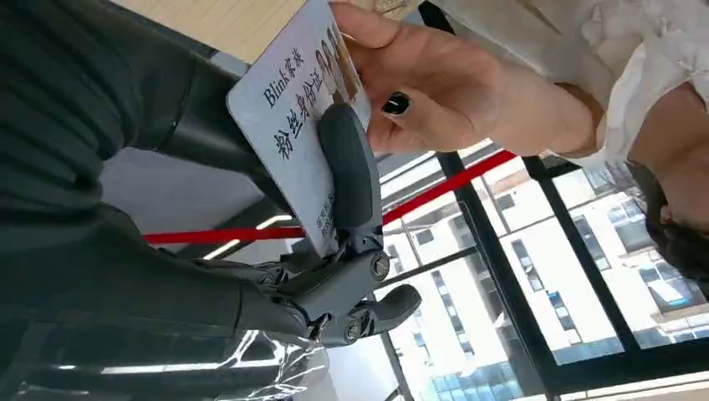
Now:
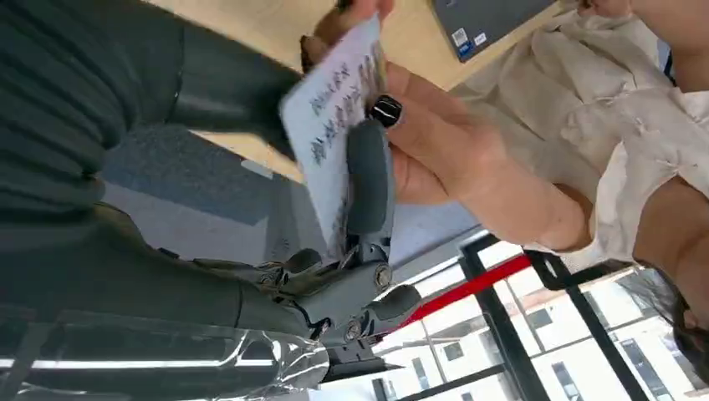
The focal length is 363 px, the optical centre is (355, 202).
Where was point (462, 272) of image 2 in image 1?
[440, 168]
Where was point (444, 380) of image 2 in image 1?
[420, 264]
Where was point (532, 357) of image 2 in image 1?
[499, 239]
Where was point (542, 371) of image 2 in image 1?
[507, 250]
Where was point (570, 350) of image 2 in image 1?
[533, 229]
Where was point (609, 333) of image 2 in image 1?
[570, 213]
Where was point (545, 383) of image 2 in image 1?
[510, 260]
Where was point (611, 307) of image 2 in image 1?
[574, 190]
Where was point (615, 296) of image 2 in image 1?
[579, 181]
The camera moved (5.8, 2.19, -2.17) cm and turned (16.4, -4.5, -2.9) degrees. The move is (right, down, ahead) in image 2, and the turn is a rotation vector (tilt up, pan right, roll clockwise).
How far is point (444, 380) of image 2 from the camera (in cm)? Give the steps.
Same point in image 1: (420, 264)
Lens distortion: small
With the camera's turn undone = (420, 264) rotated by (-16.4, 4.5, 2.9) degrees = (452, 387)
Shift in x = 452 − 444 = 8 px, too small to triangulate
Estimated depth ≈ 337.6 cm
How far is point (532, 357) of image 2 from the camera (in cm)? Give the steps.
Same point in image 1: (499, 239)
Lens distortion: small
With the camera's turn undone = (499, 239) rotated by (-16.4, 4.5, 2.9) degrees = (541, 363)
Shift in x = 541 − 532 = 9 px, too small to triangulate
Estimated depth ≈ 297.4 cm
